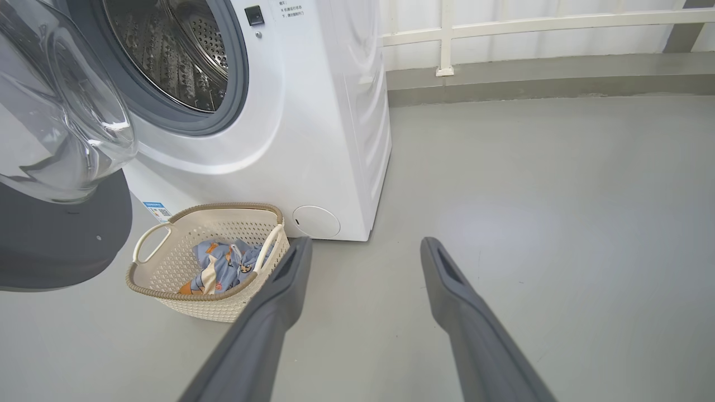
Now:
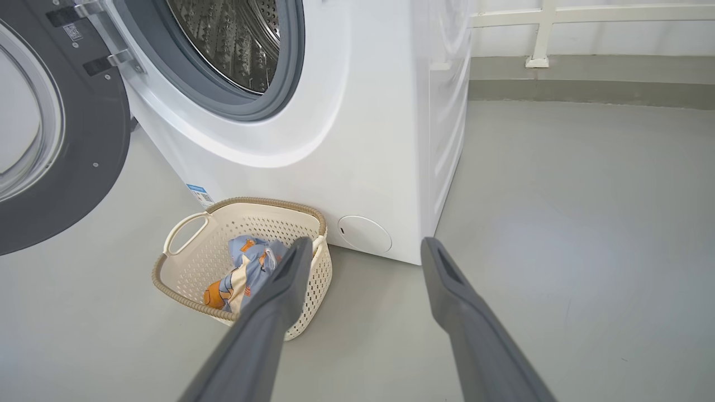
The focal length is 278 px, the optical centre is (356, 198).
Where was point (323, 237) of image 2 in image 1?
[280, 225]
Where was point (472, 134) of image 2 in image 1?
[399, 134]
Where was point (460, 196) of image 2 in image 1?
[392, 184]
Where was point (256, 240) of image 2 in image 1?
[219, 243]
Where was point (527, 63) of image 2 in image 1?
[437, 73]
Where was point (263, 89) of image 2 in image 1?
[211, 108]
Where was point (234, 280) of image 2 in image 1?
[205, 278]
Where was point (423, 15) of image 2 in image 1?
[334, 47]
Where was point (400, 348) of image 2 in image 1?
[355, 305]
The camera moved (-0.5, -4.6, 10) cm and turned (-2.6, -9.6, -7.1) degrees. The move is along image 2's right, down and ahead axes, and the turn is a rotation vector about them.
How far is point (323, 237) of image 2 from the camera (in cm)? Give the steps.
Match in image 1: (280, 225)
Lens distortion: small
Without the rotation = (280, 225) rotated by (2.6, 9.6, 7.1) degrees = (326, 205)
Parallax in y = 205 - 237 = -32 px
Pixels from centre = 205 - 198 = 7 px
Depth = (focal length * move down - pixels from centre * move ahead) / parallax = (278 * (-4.6) - 7 * 10) / (-32) = (-1278.8 - 70) / (-32) = -1348.8 / (-32) = 42.1 cm
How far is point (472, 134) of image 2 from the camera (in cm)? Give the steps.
Match in image 1: (399, 134)
Lens distortion: small
Without the rotation = (399, 134) rotated by (2.6, 9.6, 7.1) degrees = (458, 127)
Parallax in x = 458 - 472 = -14 px
Pixels from centre = 458 - 356 = 102 px
Depth = (focal length * move right - pixels from centre * move ahead) / parallax = (278 * (-0.5) - 102 * 10) / (-14) = (-139 - 1020) / (-14) = -1159 / (-14) = 82.8 cm
